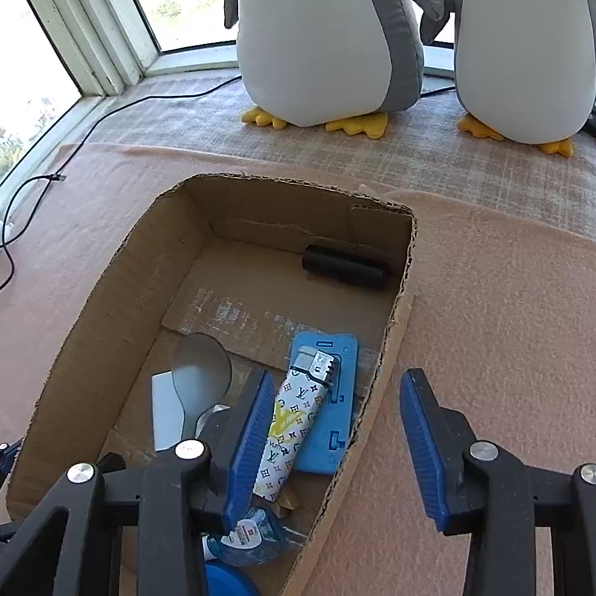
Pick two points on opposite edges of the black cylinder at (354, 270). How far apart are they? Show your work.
Actual size ≈ 5.5 cm
Endpoints: (302, 257), (390, 279)
Apparent size = √((390 − 302)² + (279 − 257)²) = 91 px
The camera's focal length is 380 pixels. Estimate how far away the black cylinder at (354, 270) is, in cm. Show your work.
Depth = focal length × actual size ÷ apparent size = 380 × 5.5 ÷ 91 = 23.0 cm
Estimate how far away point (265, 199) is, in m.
0.222
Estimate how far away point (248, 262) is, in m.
0.255
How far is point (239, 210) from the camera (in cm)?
24.3
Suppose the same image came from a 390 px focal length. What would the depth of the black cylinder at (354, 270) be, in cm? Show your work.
Depth = focal length × actual size ÷ apparent size = 390 × 5.5 ÷ 91 = 23.6 cm
